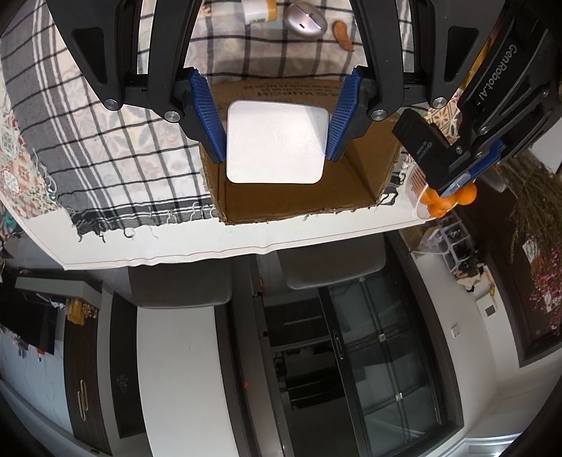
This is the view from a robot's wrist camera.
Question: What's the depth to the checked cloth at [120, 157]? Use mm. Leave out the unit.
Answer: 304

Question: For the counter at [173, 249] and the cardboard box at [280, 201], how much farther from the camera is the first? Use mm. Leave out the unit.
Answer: 251

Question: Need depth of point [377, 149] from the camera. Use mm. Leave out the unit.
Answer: 280

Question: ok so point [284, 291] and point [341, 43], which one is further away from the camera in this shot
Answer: point [284, 291]

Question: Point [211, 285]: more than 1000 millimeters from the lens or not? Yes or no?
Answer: No.

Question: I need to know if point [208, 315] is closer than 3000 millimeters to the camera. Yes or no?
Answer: Yes.

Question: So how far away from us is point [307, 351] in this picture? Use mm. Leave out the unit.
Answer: 3133

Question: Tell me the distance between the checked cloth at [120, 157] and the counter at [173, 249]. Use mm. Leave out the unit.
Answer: 315

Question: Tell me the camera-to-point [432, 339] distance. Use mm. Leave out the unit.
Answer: 1218

